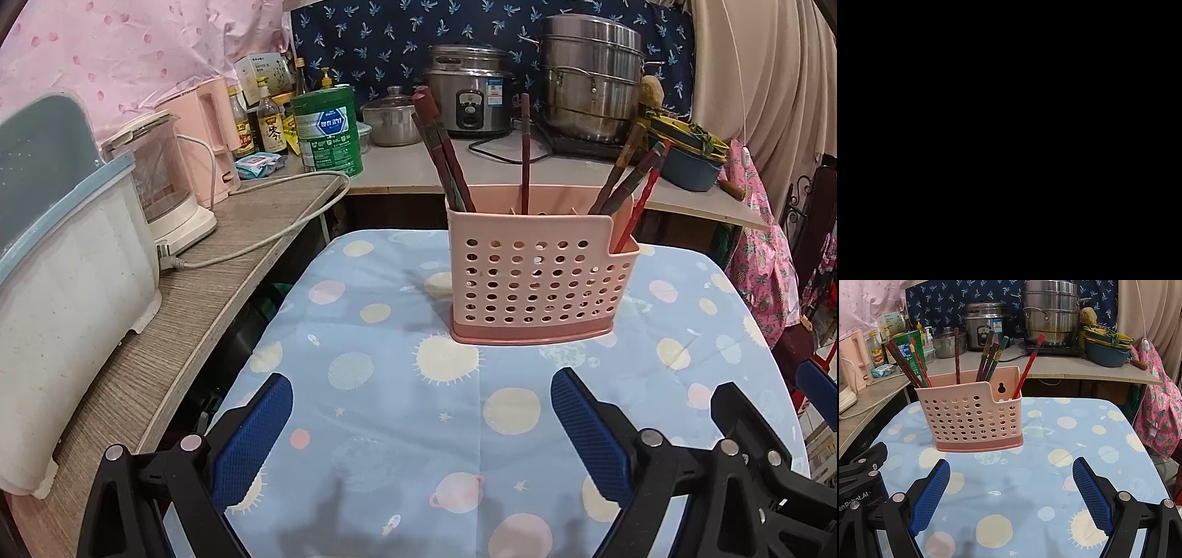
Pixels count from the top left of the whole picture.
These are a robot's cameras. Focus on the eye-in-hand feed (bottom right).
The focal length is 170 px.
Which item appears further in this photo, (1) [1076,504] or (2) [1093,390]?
(2) [1093,390]

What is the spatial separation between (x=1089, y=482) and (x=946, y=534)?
0.735 feet

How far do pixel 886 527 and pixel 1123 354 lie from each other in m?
0.836

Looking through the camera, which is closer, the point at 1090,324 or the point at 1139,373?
the point at 1139,373

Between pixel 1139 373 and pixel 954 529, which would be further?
pixel 1139 373

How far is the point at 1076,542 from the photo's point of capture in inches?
7.20

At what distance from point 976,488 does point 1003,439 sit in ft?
0.359

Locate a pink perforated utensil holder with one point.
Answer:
(973, 418)

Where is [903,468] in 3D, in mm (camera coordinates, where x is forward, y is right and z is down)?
(305, -222, 103)

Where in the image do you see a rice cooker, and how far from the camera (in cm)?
(986,324), 75.8 cm

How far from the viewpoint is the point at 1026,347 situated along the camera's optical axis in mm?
743

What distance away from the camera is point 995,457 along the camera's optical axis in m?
0.328

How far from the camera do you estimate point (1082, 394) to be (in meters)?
0.751

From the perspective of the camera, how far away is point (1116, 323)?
81.6cm

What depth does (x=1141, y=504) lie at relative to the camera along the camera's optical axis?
6.0cm

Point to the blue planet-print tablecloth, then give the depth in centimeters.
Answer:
(1033, 459), 31.8 centimeters

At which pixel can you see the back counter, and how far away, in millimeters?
[1067,367], 638 millimeters

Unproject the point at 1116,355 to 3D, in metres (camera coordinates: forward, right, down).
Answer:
(0.603, 0.444, -0.268)

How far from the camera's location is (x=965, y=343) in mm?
848

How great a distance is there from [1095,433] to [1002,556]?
0.312 meters

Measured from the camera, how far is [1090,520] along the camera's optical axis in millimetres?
206
